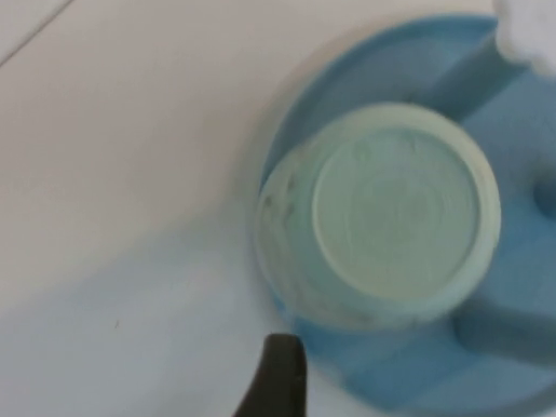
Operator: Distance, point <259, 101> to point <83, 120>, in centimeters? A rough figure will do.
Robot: around 9 centimeters
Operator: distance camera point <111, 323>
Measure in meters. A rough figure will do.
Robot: around 0.32 meters
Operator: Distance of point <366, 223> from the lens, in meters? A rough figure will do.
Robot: around 0.20 meters
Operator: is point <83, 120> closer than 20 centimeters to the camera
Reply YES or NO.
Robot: NO
